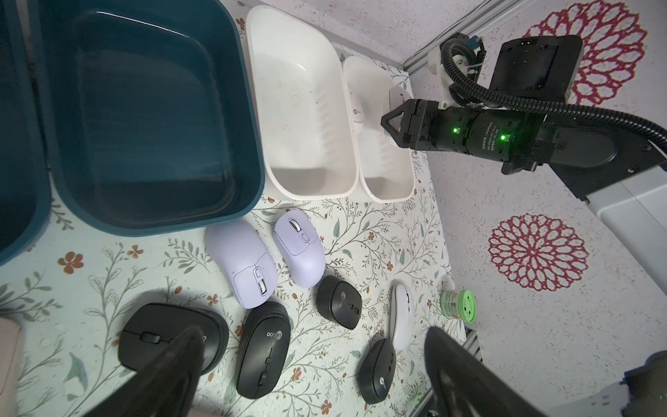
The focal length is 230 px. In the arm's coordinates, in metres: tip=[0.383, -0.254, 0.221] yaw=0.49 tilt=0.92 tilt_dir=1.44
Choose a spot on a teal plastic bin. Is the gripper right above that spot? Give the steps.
Teal plastic bin: at (151, 118)
Going straight down, the gripper lands at: (200, 292)
Offset right in the image ≈ -0.070 m
Offset up in the image ≈ 0.181 m
Image right, in the arm's axes = (cos(yaw), sin(yaw)) = (cos(0.49), sin(0.49)) = (0.882, 0.471)
Image up, in the arm's axes = (-sin(yaw), cos(yaw)) = (-0.471, 0.882)
Move = offset right × image right + offset up × image up = -0.070 × (0.882, 0.471) + 0.181 × (-0.471, 0.882) = (-0.147, 0.127) m
Target = tip + move = (0.383, -0.254) + (-0.147, 0.127) = (0.236, -0.127) m
Distance to move = √((-0.147)² + 0.127²) = 0.194 m
Lined up (within 0.02 m)? 0.194 ≥ 0.02, so no
